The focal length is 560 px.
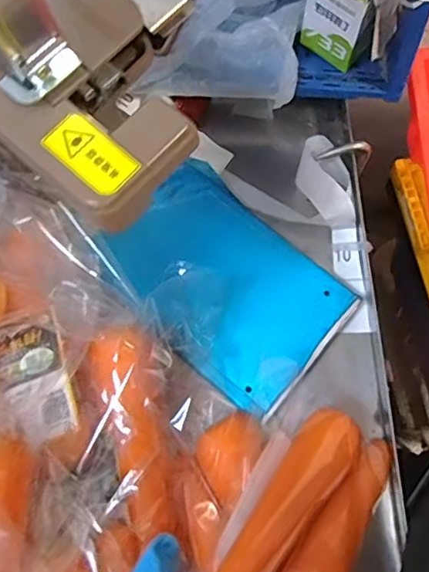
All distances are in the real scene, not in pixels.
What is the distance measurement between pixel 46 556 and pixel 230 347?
19.7 centimetres

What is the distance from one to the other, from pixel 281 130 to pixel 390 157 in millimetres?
684

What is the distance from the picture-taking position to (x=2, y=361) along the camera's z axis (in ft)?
1.494

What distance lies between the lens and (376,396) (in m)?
0.501

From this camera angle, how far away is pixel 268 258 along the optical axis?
1.689ft

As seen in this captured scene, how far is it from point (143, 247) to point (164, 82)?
0.164 m

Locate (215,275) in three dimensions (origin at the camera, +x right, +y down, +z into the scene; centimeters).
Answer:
(0.3, -1.1, 51.9)

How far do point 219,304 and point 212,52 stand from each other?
0.250m

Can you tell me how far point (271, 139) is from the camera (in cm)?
61.6

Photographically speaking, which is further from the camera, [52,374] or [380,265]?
[380,265]

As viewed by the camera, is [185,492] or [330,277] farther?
[330,277]

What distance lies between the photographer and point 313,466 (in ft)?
1.416

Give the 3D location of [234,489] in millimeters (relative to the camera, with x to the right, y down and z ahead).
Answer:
(18, 151, 448)

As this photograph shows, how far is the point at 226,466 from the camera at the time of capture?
0.448m

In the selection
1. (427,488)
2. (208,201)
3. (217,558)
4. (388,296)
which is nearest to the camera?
(217,558)

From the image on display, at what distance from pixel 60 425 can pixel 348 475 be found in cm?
21.2

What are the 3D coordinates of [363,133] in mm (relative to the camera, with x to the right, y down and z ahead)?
(325, -333, 1164)

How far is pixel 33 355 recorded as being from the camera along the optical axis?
453mm

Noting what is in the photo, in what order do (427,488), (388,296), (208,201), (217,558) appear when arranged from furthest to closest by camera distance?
(388,296) > (208,201) > (427,488) > (217,558)

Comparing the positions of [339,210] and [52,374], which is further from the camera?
[339,210]

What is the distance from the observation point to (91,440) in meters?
0.438

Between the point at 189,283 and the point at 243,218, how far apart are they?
0.080 meters

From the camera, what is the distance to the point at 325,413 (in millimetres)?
451
